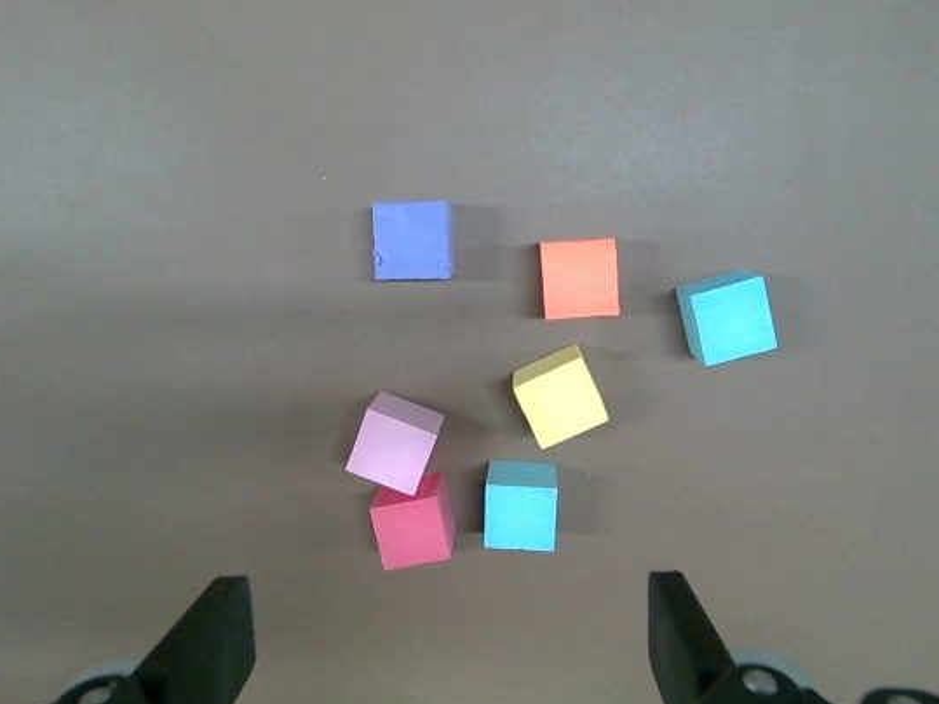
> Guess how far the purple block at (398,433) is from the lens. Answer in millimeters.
Looks like 563 millimeters.
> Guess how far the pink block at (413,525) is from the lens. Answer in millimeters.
Looks like 582 millimeters.
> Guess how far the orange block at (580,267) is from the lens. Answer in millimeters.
Looks like 531 millimeters.
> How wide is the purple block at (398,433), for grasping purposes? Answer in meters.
Just about 0.06 meters.
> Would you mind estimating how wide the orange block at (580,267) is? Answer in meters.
Looks like 0.06 meters.
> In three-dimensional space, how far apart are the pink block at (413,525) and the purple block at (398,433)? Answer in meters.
Somewhere around 0.09 meters.
